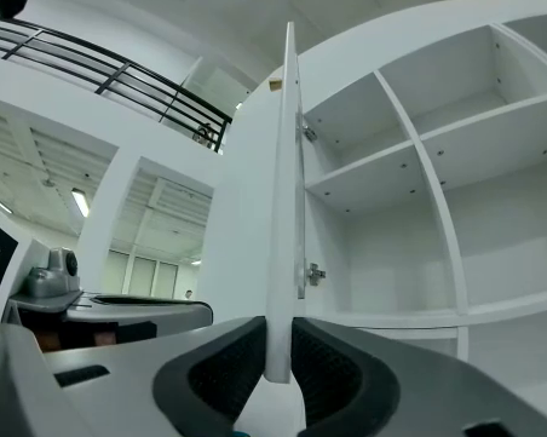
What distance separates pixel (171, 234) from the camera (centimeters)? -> About 342.9 cm.
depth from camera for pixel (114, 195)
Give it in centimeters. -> Looks like 122.6 cm.
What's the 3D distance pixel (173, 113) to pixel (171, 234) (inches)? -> Around 90.0 in.
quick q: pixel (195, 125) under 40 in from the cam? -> No
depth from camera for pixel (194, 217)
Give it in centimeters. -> Its depth is about 282.9 cm.
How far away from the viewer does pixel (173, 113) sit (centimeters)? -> Looks like 206.3 cm.
